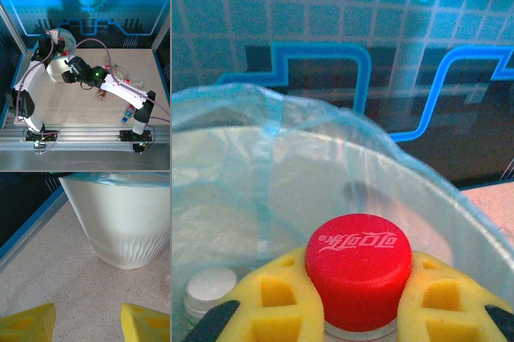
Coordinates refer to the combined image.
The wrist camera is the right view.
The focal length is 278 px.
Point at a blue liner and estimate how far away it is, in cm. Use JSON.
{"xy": [265, 136], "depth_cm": 17.1}
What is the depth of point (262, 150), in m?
0.175
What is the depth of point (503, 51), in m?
0.392
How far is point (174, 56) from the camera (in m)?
0.268
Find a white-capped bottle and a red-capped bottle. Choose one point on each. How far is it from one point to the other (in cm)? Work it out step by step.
White-capped bottle: pixel (210, 288), depth ≈ 20.6 cm
Red-capped bottle: pixel (358, 260), depth ≈ 7.2 cm
Offset across the image ≈ 12.8 cm
Depth offset = 20.6 − 7.2 = 13.4 cm
Distance = √(offset across the image² + depth offset²) = √(12.8² + 13.4²) = 18.5 cm
